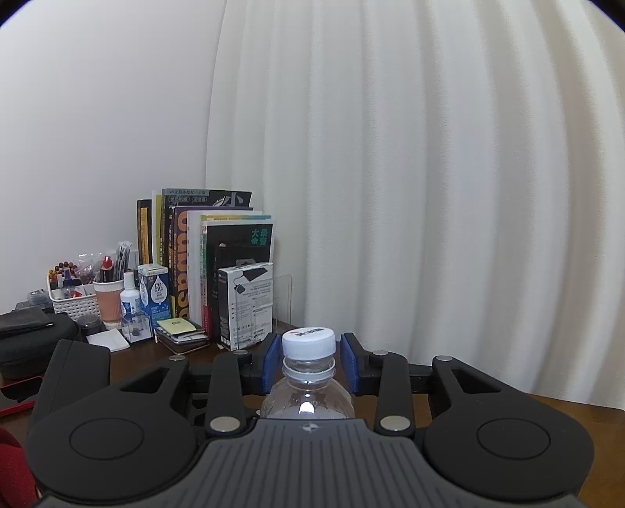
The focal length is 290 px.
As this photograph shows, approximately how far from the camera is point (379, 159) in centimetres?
48.7

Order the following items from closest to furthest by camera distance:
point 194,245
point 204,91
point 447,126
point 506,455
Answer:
point 506,455
point 447,126
point 194,245
point 204,91

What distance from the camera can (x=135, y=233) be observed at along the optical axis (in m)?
0.714

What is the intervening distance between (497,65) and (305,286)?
59.5 cm

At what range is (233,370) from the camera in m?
0.083

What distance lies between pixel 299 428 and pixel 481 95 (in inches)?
21.21

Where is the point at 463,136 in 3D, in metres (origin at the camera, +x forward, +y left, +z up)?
(0.397, -0.254, 0.218)

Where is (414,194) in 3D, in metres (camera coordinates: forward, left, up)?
(0.484, -0.187, 0.133)

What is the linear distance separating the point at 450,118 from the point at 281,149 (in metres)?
0.379

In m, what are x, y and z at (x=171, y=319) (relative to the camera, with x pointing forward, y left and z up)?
(0.525, 0.273, -0.101)

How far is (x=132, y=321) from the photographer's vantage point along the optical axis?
1.615 ft

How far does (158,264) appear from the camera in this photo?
55.8 cm

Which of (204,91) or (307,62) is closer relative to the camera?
(307,62)

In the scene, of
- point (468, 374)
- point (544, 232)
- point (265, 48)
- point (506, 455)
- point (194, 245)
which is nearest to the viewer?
point (506, 455)

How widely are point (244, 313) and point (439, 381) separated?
45.0cm

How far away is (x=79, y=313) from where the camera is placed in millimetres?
500

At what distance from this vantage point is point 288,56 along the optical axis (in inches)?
22.88

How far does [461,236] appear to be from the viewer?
428 millimetres

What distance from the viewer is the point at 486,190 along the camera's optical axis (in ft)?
1.311

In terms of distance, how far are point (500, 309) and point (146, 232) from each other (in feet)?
2.311

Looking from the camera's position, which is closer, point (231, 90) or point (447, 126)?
point (447, 126)

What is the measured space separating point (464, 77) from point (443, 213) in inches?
10.09

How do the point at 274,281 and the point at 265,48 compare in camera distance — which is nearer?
the point at 274,281
